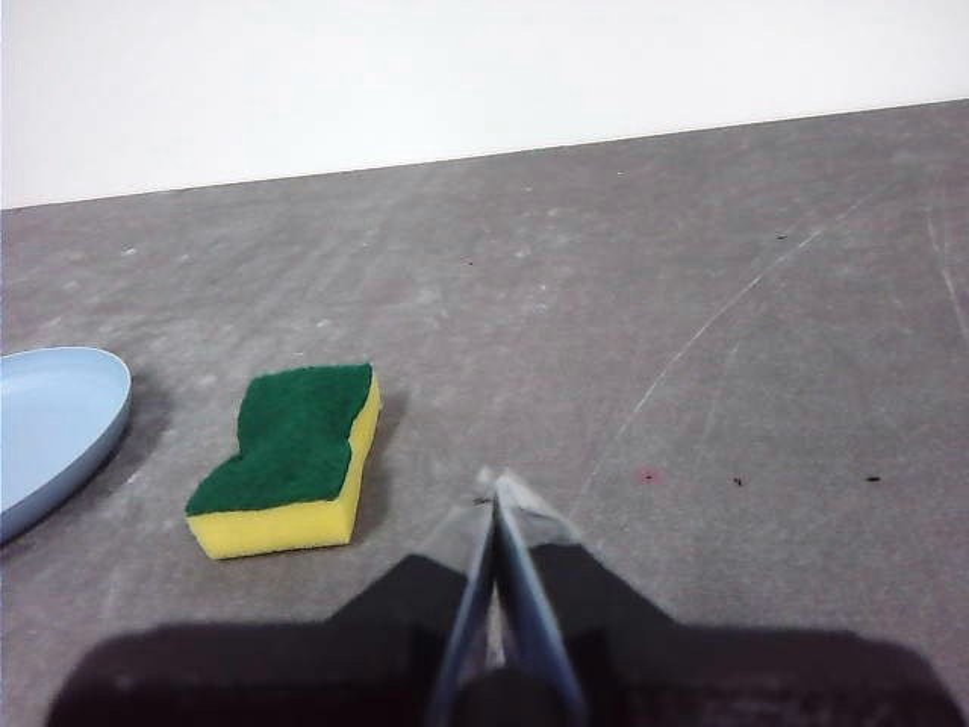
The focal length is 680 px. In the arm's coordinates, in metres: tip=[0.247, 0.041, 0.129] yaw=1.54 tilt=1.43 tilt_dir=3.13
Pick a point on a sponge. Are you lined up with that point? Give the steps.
Sponge: at (291, 456)
Spot straight below the gripper: below the image
Error right in the image ~ -0.102 m
Error up in the image ~ 0.142 m
Image right, in the arm's axes = (cos(yaw), sin(yaw)) = (cos(1.54), sin(1.54)) = (0.031, 1.000)
Image up, in the arm's axes = (-sin(yaw), cos(yaw)) = (-1.000, 0.031)
Move = error right * image right + error up * image up = -0.102 * (0.031, 1.000) + 0.142 * (-1.000, 0.031) = (-0.145, -0.098) m
Goal = tip + move = (0.247, 0.041) + (-0.145, -0.098) = (0.102, -0.057) m
Length of the move = sqrt((-0.145)**2 + (-0.098)**2) = 0.175 m
Lined up (within 0.02 m)? 0.175 >= 0.02, so no
